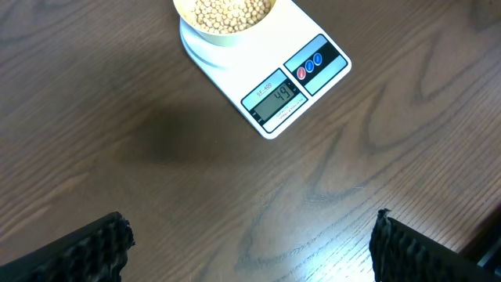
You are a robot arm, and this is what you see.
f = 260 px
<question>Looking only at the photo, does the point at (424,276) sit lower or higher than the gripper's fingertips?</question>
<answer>Lower</answer>
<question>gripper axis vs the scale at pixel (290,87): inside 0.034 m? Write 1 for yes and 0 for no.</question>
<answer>0</answer>
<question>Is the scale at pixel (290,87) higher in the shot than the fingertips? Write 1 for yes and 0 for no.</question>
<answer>1</answer>
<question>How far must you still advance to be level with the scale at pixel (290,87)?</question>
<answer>About 24.7 cm</answer>
